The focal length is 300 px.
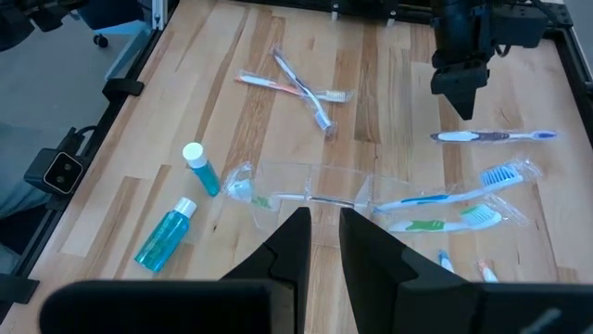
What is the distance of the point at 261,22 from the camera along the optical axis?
0.562 meters

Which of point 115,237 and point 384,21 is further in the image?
point 384,21

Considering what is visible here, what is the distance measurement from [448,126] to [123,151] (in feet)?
1.591

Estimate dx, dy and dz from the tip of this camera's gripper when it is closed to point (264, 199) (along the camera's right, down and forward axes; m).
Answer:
(-0.053, 0.024, 0.291)

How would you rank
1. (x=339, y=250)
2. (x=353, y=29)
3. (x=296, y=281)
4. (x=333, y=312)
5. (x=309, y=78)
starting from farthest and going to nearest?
(x=353, y=29) → (x=309, y=78) → (x=339, y=250) → (x=333, y=312) → (x=296, y=281)

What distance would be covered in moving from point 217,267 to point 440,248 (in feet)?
0.906

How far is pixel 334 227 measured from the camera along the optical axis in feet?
1.262

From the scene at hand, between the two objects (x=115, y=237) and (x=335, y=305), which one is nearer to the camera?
(x=335, y=305)

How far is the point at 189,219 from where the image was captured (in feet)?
1.256

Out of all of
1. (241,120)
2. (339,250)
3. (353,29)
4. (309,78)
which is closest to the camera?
(339,250)

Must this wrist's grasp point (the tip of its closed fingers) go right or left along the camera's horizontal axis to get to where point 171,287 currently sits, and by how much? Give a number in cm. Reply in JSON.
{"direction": "left", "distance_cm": 2.5}

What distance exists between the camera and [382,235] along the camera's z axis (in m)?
0.081

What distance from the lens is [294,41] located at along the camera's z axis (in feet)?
1.778

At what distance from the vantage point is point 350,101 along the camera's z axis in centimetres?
48.0

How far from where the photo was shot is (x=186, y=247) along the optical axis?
0.368 m

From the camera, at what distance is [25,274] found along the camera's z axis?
1.139 ft

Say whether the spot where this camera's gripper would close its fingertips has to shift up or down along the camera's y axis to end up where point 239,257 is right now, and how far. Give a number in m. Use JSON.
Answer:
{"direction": "down", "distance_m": 0.090}

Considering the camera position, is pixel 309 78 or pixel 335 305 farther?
pixel 309 78

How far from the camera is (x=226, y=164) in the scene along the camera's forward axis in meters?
0.422

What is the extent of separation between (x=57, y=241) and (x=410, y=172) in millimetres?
465

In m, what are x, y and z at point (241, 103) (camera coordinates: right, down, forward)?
(-0.087, -0.101, 0.473)

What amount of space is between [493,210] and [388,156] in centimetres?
15.3

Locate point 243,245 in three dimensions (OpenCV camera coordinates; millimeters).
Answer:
(-66, 95, 371)

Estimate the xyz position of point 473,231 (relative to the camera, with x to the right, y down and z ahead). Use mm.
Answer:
(229, 82, 387)

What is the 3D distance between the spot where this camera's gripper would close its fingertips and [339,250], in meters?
0.279

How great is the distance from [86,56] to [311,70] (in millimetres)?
1696

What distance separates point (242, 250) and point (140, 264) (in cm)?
11.6
